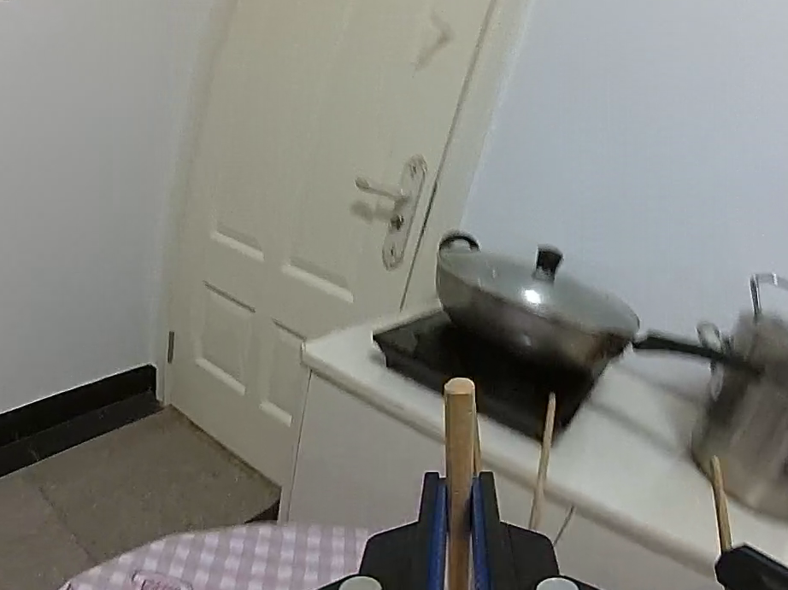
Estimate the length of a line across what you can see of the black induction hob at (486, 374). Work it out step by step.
Actual span ≈ 28.0 cm
Edges: (375, 333), (578, 409)
Span in the image = √((578 - 375)² + (409 - 333)²) = 217 px
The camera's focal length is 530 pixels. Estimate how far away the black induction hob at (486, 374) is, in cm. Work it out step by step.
Depth = focal length · actual span / span in the image = 530 · 28.0 / 217 = 68.4 cm
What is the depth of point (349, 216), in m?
1.169
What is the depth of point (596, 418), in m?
0.750
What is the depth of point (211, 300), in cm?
144.3
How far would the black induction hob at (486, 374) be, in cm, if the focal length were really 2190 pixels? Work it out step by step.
Depth = focal length · actual span / span in the image = 2190 · 28.0 / 217 = 282.6 cm
